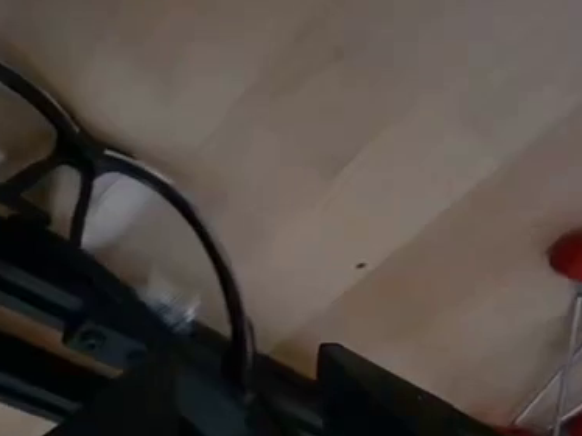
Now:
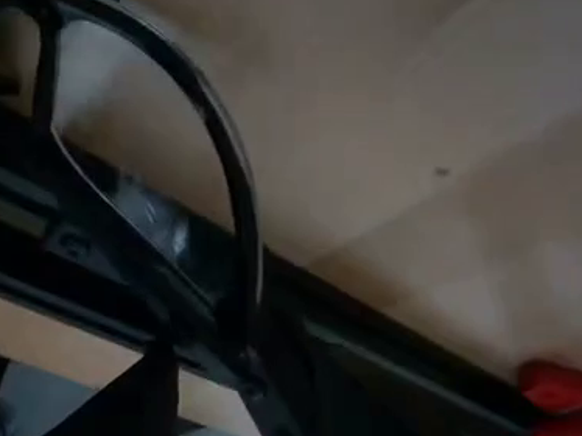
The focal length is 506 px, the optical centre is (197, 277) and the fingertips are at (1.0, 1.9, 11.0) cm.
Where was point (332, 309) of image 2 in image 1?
[291, 383]
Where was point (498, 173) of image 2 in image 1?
[397, 263]
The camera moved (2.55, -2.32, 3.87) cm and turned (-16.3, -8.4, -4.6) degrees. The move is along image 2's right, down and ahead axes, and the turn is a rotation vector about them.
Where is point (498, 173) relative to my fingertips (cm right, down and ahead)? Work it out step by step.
Same point in image 1: (397, 263)
Lens distortion: small
With the camera's turn undone = (397, 263) rotated by (16.3, 8.4, 4.6) degrees = (508, 129)
Disparity in y = 129 - 173 = -44 px
Pixels from centre = 129 - 277 = -148 px
Depth = (focal length · move down - pixels from centre · move ahead) / disparity = (506 · (-2.32) - (-148) · 3.87) / (-44) = (-1173.92 - (-572.76)) / (-44) = -601.16 / (-44) = 13.7 cm
Right of the camera = (x - centre x) · depth / focal length = (498 - 197) · 13.7 / 506 = 8.1 cm
Down from the camera = (y - centre y) · depth / focal length = (173 - 277) · 13.7 / 506 = -2.8 cm
From the fingertips = (right, down, depth) - fingertips = (8.1, -2.8, 13.7) - (1.0, 1.9, 11.0) = (7.1, -4.7, 2.7) cm
Is that point where the fingertips would close? no
